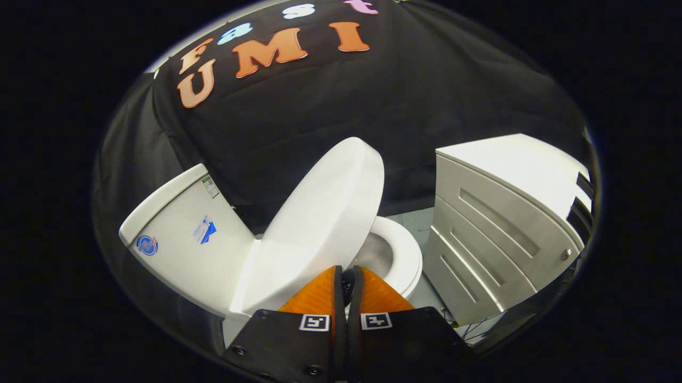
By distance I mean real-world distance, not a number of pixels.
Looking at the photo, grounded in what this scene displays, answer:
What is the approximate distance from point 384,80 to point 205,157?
4.319ft

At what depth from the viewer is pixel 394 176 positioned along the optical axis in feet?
3.742

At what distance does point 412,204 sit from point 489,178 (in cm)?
108.9

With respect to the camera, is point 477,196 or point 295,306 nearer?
point 295,306

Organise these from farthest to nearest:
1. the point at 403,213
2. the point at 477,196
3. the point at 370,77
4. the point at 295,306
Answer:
the point at 403,213
the point at 370,77
the point at 477,196
the point at 295,306

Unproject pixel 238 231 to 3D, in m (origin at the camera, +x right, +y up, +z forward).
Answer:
(-0.374, -0.150, 0.498)

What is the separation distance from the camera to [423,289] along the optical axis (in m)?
0.555

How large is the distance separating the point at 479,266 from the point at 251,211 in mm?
1424

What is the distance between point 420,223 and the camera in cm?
115.2

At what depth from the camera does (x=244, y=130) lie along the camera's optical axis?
2.747 ft

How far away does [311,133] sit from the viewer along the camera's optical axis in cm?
91.7

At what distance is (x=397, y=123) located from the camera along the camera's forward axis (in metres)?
0.922

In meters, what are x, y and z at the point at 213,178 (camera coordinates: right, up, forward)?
(-0.997, 0.136, 1.005)

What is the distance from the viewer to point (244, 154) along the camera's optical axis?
933 mm

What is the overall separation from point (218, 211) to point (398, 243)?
0.542 metres

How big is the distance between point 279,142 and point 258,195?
47.9 centimetres

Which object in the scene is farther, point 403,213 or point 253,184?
point 403,213

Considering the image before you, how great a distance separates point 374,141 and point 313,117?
39.6 cm

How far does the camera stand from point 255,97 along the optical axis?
2.380ft

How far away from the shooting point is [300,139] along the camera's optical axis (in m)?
0.926

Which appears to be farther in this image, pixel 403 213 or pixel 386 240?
pixel 403 213

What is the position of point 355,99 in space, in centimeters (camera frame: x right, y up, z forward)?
(5.1, 60.5, 81.9)

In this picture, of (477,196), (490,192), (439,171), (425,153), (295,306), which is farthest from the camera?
(425,153)
